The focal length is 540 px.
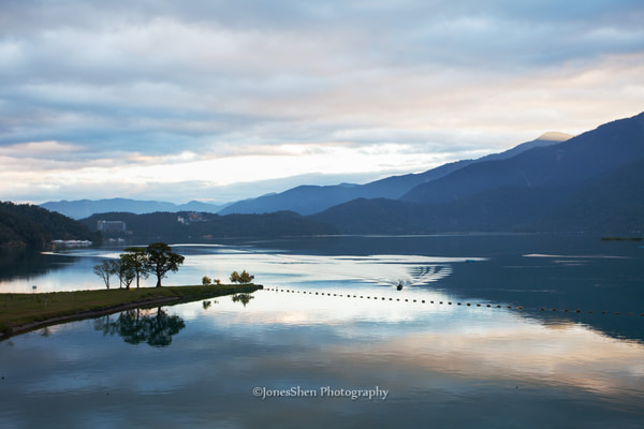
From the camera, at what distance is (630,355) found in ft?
223

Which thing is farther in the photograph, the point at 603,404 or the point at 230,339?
the point at 230,339

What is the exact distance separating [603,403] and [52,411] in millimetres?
49329

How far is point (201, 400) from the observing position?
1987 inches

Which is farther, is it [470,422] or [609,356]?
[609,356]

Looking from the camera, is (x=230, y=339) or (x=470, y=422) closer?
(x=470, y=422)

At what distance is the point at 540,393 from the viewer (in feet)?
174

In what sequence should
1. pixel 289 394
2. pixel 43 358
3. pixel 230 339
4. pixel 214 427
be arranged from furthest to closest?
pixel 230 339
pixel 43 358
pixel 289 394
pixel 214 427

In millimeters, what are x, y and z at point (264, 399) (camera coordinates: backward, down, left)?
(-50844, 17281, 5359)

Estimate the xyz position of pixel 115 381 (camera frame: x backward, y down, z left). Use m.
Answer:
(-56.03, 17.17, 21.25)

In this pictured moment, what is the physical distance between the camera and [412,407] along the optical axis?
48906mm

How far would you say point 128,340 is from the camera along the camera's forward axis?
78062 mm

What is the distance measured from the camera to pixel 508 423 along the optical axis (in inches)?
1785

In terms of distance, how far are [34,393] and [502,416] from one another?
4308cm

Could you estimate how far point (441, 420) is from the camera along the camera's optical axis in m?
45.7

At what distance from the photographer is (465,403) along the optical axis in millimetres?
49750

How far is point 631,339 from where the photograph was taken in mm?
78250

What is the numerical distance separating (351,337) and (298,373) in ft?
70.0

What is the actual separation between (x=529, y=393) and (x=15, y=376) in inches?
2060

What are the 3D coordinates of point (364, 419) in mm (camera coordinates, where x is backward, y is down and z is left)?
(-45812, 17286, -3565)

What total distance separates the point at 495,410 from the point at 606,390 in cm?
1399

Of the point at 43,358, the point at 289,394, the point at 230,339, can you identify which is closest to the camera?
the point at 289,394

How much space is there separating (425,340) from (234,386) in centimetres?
3230
